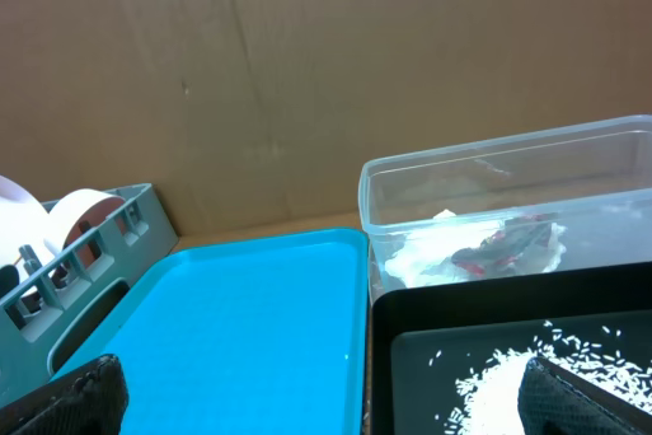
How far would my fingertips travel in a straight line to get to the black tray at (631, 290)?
Roughly 34.0 cm.
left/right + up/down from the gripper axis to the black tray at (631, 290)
24.7 cm right / 11.0 cm down.
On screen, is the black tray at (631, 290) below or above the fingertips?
Above.
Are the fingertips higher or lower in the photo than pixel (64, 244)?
Lower.
